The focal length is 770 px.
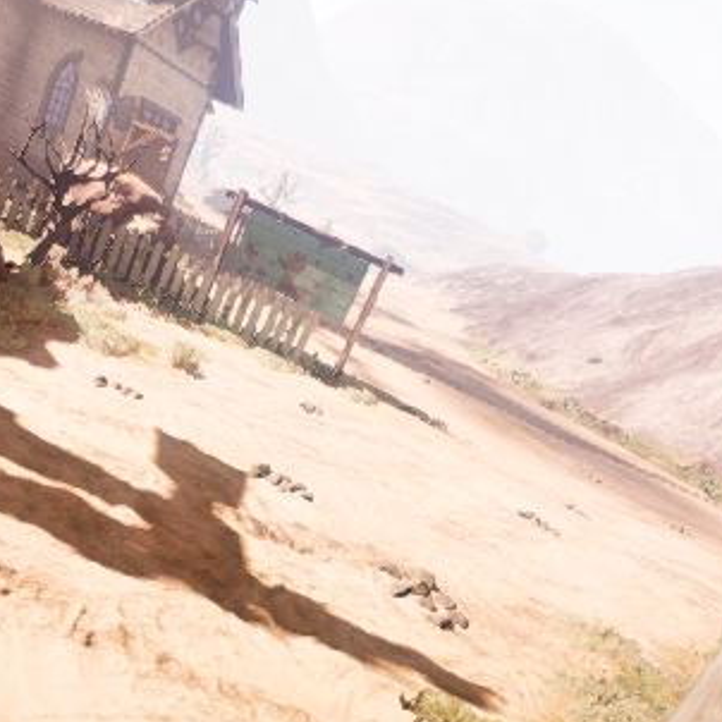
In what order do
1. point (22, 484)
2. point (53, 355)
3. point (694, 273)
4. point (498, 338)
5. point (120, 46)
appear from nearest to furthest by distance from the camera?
1. point (22, 484)
2. point (53, 355)
3. point (120, 46)
4. point (498, 338)
5. point (694, 273)

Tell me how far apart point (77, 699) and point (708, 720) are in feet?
11.2

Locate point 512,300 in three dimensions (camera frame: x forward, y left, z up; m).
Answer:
(65.29, -11.64, 4.18)

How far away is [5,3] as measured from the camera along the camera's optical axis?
76.4 ft

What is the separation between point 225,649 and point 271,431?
16.2ft

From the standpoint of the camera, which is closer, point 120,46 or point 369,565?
point 369,565

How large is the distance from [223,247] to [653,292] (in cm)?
5136

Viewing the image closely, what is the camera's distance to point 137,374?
8.40 meters

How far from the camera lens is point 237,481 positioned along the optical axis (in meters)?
6.42

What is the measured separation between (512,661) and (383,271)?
31.4ft

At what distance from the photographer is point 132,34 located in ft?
71.1

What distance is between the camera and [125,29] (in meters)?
21.8

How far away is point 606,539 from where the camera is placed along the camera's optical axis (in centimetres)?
1157

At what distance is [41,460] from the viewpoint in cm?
496

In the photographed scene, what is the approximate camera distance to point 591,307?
60.2 metres

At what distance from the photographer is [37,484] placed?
4.61 m

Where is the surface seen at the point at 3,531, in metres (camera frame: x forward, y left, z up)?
(3.85, 1.95, -0.92)

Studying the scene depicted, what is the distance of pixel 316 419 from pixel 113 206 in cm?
635

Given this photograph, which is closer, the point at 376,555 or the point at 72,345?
the point at 376,555

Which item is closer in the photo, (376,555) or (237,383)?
(376,555)

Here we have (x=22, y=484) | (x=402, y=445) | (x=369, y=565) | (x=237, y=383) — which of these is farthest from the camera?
(x=402, y=445)

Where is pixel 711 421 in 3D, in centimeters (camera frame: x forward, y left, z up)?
(3655, -1530, -312)

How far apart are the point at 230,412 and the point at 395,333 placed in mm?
28437
